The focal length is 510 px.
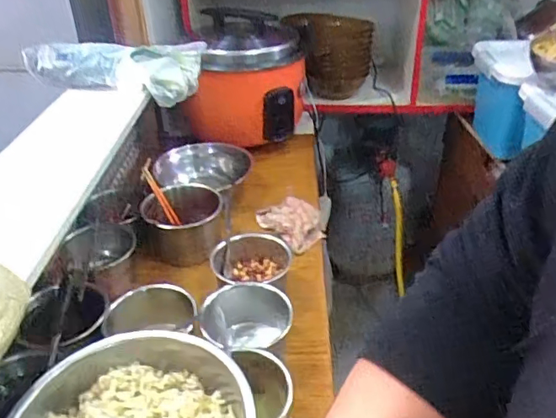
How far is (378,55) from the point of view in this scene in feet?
5.346

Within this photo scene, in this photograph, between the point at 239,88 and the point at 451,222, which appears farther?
the point at 451,222

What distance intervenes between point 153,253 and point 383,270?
112.3 centimetres

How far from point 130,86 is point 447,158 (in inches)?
45.39

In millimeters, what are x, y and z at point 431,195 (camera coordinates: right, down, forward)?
(537, -46, 1797)

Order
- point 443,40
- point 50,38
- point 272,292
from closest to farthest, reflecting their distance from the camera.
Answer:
point 272,292, point 50,38, point 443,40

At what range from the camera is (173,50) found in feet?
3.314

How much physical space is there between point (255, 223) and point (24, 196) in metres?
0.596

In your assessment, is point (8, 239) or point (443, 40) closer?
point (8, 239)

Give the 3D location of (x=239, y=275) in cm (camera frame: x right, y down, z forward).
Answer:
(-6.6, 11.4, 88.3)

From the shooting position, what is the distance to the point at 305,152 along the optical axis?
1.310 meters

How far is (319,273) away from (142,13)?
0.734m

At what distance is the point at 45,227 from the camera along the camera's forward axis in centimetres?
131.3

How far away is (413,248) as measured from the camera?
6.108 ft

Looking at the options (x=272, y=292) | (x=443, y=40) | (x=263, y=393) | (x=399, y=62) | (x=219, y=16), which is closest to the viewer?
(x=263, y=393)

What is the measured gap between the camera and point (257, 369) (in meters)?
0.692

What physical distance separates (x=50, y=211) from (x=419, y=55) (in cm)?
113.3

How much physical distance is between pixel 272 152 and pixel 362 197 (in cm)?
56.1

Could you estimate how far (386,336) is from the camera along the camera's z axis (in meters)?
1.891

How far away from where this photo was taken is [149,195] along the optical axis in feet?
3.200

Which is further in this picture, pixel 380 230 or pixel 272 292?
pixel 380 230

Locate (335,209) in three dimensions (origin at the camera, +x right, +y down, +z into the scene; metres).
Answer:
(0.192, 0.001, 1.706)

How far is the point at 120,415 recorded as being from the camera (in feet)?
1.680
